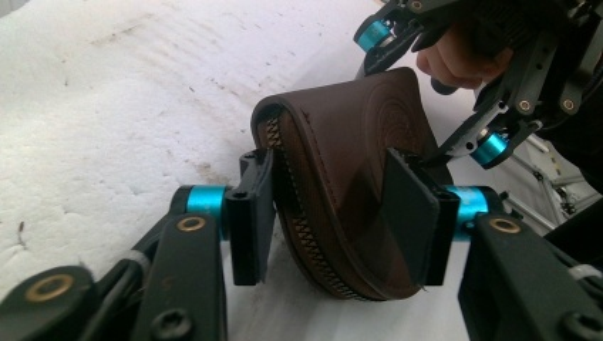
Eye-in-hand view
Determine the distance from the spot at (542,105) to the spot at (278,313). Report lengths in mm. Estimated: 159 millimetres.
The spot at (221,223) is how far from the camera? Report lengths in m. About 0.077 metres from the camera.
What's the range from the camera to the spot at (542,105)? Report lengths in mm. I'd estimate 153 millimetres.
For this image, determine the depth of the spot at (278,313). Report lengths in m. Depth: 0.107 metres.
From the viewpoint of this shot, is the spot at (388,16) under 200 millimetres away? yes
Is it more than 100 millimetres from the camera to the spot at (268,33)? yes
